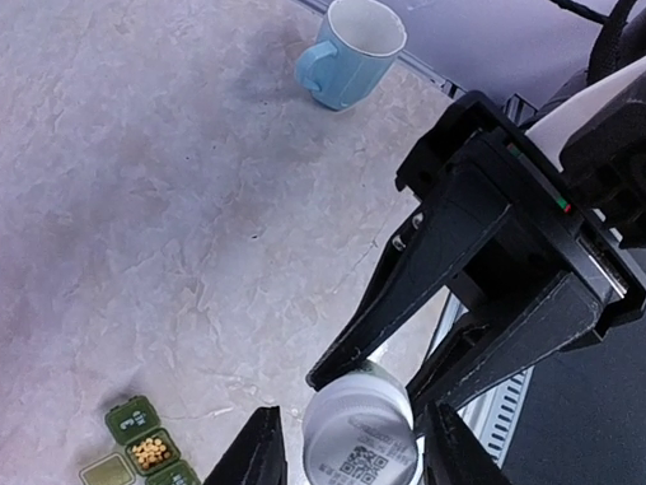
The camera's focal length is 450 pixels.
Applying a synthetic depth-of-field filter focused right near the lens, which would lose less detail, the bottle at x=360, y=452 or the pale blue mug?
the bottle
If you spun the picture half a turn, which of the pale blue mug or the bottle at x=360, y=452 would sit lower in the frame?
the pale blue mug
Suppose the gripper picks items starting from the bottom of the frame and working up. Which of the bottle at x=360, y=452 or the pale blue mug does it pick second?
the pale blue mug
